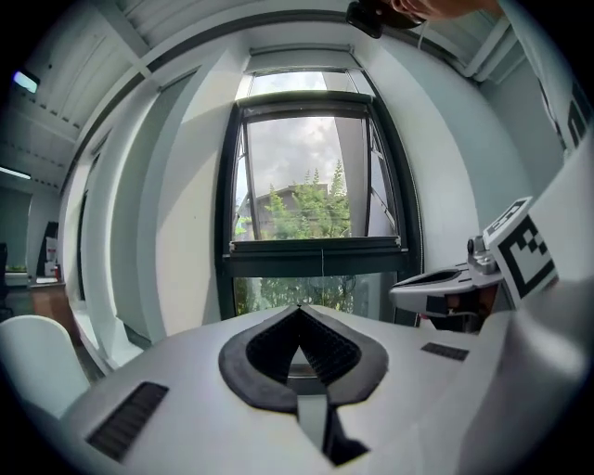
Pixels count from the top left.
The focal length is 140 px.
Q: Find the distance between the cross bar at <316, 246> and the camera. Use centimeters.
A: Roughly 49.1 cm.
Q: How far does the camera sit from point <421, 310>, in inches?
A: Looks like 4.6 in.
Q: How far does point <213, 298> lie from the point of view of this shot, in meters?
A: I'd estimate 0.430 m.
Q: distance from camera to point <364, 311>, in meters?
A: Somewhere near 0.609 m.
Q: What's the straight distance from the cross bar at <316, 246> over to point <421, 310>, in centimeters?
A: About 38.4 cm.
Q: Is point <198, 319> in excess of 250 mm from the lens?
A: yes
